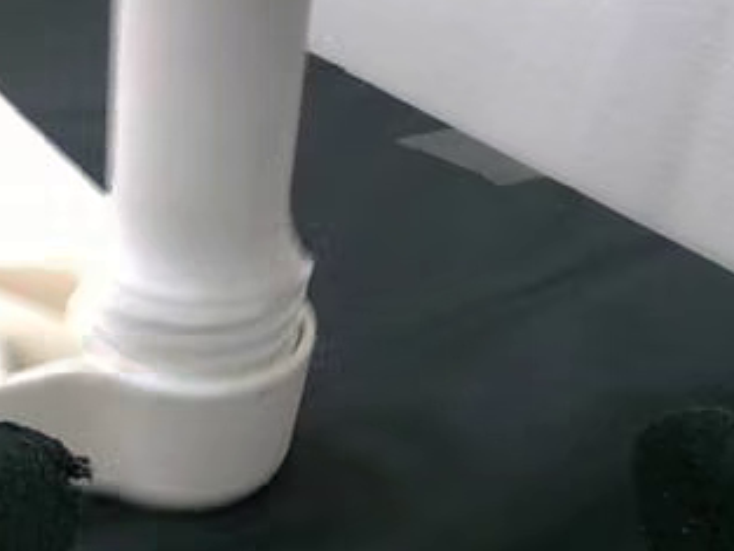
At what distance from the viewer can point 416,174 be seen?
1.532 ft

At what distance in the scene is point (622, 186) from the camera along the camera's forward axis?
44.2 cm

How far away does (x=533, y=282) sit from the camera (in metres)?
0.39

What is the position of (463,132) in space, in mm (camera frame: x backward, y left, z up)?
(-509, -49, 73)

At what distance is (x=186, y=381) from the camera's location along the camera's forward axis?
0.744 feet

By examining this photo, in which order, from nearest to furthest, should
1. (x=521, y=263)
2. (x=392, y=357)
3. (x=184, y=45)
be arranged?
(x=184, y=45) → (x=392, y=357) → (x=521, y=263)

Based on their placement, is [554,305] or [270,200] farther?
[554,305]

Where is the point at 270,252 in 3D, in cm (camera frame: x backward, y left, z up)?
(-22.9, 2.3, 0.5)

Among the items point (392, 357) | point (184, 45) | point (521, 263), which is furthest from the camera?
point (521, 263)

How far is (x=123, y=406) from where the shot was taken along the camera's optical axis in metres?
0.23

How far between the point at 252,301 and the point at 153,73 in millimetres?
57

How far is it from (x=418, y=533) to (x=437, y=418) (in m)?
0.05

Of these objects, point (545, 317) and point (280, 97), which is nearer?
point (280, 97)

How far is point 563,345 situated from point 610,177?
0.406ft

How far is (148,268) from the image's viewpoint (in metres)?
0.22

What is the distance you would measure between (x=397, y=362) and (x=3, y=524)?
243 millimetres

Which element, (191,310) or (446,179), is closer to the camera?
(191,310)

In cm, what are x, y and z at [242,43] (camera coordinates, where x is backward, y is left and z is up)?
(-19.9, 2.6, 4.7)

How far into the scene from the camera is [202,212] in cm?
21.5

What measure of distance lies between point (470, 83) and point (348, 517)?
0.994 ft

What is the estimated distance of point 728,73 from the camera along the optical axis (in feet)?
1.31

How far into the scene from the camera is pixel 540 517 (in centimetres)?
26.9

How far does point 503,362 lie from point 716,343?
90 millimetres
